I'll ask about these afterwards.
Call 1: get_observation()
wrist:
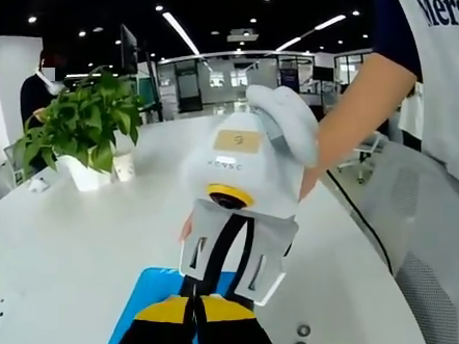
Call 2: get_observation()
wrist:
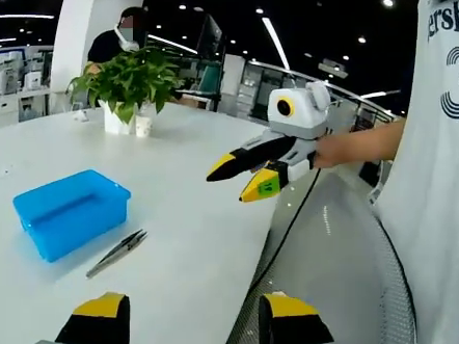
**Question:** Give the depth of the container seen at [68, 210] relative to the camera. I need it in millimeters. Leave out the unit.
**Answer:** 296

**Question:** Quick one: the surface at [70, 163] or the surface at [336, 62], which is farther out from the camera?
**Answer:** surface at [336, 62]

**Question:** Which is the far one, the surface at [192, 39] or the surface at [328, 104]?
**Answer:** surface at [192, 39]

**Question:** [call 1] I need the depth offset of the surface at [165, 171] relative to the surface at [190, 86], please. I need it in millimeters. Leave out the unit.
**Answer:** -5074

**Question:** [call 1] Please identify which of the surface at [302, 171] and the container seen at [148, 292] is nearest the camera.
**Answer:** surface at [302, 171]

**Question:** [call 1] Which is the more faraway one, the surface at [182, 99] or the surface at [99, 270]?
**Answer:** surface at [182, 99]

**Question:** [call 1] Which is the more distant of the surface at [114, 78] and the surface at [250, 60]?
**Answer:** surface at [250, 60]

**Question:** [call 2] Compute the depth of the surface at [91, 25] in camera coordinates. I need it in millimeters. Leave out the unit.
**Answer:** 2123

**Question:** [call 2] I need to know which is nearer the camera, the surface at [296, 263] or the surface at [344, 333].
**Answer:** surface at [344, 333]

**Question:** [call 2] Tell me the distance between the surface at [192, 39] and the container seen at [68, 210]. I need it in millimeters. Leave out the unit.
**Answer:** 5877

